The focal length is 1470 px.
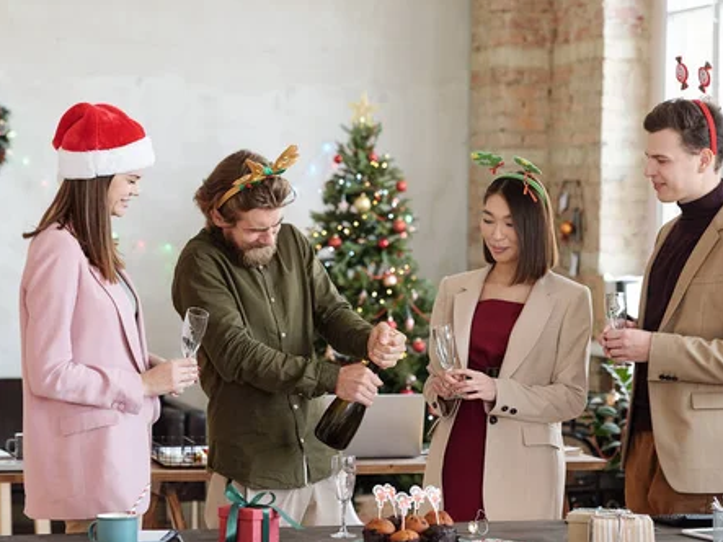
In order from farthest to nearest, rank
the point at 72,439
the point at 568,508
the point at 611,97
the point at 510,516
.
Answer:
the point at 611,97, the point at 568,508, the point at 510,516, the point at 72,439

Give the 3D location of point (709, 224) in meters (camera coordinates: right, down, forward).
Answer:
(0.90, -0.12, 3.79)

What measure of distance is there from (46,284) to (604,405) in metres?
3.89

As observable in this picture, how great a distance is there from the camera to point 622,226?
7712 mm

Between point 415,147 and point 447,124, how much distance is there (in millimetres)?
245

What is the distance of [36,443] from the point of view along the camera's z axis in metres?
3.26

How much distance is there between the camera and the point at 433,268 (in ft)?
28.6

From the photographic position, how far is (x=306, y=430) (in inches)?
152

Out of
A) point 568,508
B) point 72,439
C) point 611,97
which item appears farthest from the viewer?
point 611,97

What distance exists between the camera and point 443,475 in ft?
12.9

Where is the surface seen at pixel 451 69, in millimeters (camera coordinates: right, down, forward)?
(533, -1197, 8697)

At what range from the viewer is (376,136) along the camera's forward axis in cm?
792

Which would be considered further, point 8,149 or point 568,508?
point 8,149

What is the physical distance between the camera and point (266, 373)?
12.1 feet

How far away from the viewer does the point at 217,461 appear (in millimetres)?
3850

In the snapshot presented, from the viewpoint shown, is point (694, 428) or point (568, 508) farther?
point (568, 508)

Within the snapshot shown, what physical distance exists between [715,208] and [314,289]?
3.56ft

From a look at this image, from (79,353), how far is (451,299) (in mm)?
1177

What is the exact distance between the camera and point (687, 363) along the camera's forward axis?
3.64 metres

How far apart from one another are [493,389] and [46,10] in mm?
4956

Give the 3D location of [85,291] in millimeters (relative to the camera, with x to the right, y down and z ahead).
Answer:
(-611, 45, 3242)

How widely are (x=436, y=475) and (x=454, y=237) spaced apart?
486cm

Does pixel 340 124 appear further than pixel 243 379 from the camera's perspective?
Yes
